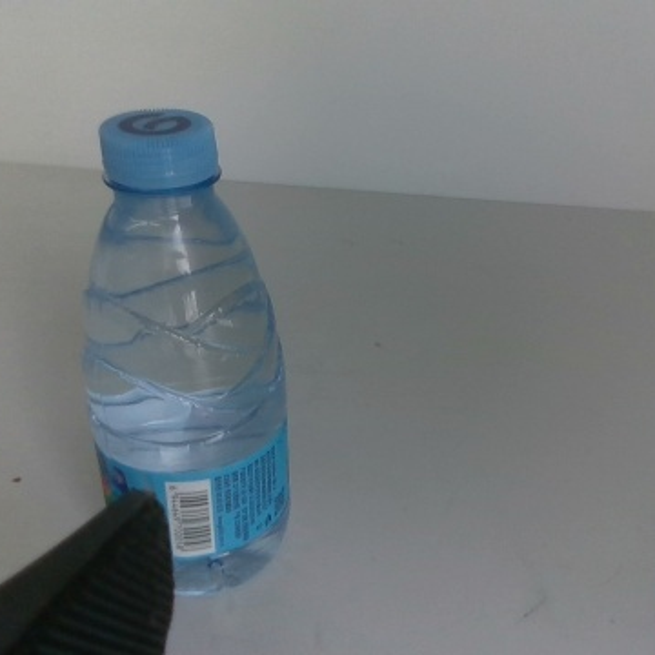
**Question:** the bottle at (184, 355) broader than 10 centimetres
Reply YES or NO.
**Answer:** NO

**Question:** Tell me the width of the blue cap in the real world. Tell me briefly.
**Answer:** Around 2.9 centimetres across.

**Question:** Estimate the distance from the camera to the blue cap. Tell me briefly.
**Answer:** Close to 21.4 centimetres.

